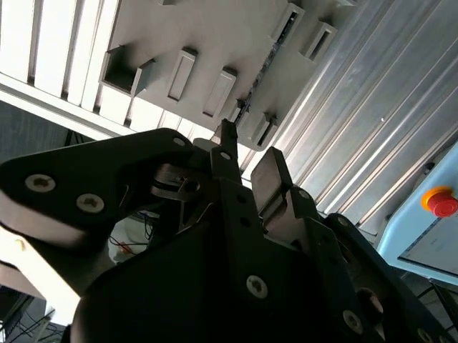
> What width must the gripper clear to close on the grey holder block located at [323, 35] in centimetres? Write numbers in words.
Two centimetres
